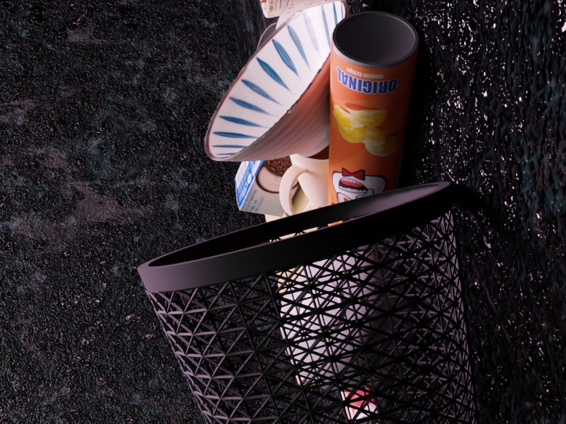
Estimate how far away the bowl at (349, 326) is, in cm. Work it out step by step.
Edge pixels: (361, 246), (360, 389)
Physical size across the line of sight ~ 13.2 cm
Size in the image = sqrt((361 - 360)**2 + (389 - 246)**2) = 143 px
Focal length ~ 670 px
Depth = focal length * physical size / size in the image = 670 * 13.2 / 143 = 61.8 cm
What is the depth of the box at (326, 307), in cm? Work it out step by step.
Edge pixels: (326, 259), (326, 381)
Physical size across the line of sight ~ 14.3 cm
Size in the image = 381 - 259 = 122 px
Depth = focal length * physical size / size in the image = 670 * 14.3 / 122 = 78.5 cm
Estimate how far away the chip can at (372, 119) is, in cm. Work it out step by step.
Edge pixels: (375, 11), (371, 195)
Physical size across the line of sight ~ 15.3 cm
Size in the image = sqrt((375 - 371)**2 + (195 - 11)**2) = 184 px
Depth = focal length * physical size / size in the image = 670 * 15.3 / 184 = 55.7 cm
